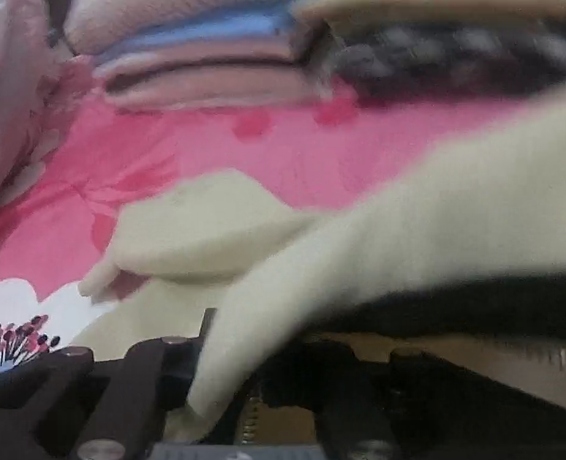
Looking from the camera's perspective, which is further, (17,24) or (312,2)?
(17,24)

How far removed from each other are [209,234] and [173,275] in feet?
0.11

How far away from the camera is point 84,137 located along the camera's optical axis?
1.838 feet

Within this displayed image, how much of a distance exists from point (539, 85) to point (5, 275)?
1.677 ft

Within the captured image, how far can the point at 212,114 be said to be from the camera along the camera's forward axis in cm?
48.5

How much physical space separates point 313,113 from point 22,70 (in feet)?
1.31

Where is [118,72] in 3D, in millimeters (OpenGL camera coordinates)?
(-199, 193, -511)

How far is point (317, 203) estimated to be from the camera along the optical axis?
1.071 feet

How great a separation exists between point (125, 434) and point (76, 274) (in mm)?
334

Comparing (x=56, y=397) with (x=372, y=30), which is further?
(x=372, y=30)

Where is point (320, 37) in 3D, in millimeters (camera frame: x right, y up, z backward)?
(38, 177, -397)

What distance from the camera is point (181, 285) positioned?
0.28 metres

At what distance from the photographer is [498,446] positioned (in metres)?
0.06

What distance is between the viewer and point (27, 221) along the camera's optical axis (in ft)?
1.48

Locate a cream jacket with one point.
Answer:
(509, 222)

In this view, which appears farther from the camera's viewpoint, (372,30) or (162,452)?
(372,30)

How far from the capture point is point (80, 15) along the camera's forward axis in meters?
0.46

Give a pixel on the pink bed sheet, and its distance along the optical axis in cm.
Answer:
[234,149], 42.1 cm

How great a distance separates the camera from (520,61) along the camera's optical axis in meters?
0.29
